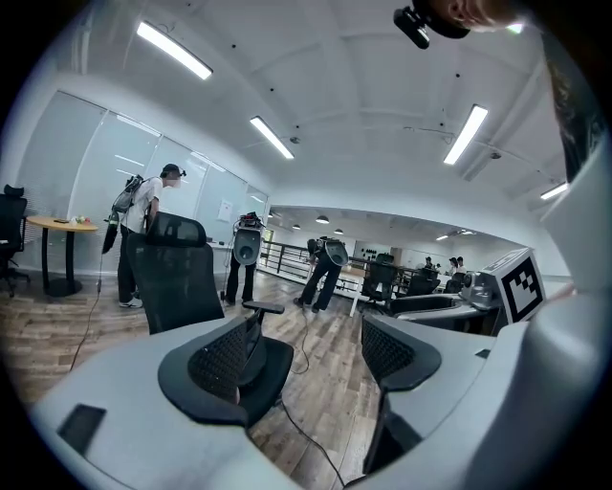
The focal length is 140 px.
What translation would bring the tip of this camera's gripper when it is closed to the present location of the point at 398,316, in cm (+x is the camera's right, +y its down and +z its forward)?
(9.7, 3.0, 2.9)

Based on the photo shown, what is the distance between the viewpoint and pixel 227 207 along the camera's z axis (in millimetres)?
3099

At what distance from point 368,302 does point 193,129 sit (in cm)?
519.1

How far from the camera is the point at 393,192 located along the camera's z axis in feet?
10.28

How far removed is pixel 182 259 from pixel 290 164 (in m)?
4.24

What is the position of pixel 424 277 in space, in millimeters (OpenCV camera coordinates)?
(1897, 535, 1917)

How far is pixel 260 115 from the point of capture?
2454 millimetres

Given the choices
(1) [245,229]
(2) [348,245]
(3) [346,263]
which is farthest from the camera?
(2) [348,245]

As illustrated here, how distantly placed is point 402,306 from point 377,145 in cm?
395.7

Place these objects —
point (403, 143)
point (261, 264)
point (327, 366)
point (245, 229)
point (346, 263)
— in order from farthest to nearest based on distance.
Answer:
point (261, 264) → point (403, 143) → point (346, 263) → point (245, 229) → point (327, 366)

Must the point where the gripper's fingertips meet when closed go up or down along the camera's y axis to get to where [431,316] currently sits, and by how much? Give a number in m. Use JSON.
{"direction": "down", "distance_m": 0.025}

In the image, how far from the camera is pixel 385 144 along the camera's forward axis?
274.8cm

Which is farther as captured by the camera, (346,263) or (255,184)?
(255,184)

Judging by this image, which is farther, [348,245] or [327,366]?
[348,245]

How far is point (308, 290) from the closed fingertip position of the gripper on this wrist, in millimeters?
2304

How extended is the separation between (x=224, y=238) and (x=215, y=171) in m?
1.54

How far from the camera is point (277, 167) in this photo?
434.9 centimetres

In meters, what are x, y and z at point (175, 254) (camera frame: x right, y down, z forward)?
(-0.715, 0.056, 0.627)

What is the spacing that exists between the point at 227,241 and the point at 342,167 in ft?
11.80

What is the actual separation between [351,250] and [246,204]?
4.14 meters

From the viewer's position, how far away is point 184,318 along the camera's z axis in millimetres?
549

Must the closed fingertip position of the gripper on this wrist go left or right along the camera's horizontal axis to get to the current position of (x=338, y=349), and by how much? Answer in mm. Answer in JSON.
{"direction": "right", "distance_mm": 336}

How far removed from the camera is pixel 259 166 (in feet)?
12.17

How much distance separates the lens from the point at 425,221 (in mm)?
2846

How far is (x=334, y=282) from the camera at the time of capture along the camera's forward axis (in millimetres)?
2222

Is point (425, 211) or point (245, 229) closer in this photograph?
point (245, 229)

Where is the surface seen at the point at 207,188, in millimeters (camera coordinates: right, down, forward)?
(-2068, -1178, 2579)
